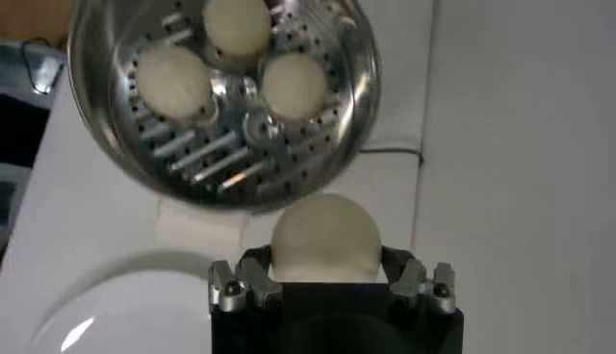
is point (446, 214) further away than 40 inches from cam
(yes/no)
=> No.
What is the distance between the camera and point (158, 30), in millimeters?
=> 370 millimeters.
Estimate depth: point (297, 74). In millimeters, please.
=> 352 millimeters.
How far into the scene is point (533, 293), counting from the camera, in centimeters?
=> 32.4 centimeters.
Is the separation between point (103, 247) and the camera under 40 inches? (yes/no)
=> Yes.
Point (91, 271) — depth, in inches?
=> 17.5 inches.
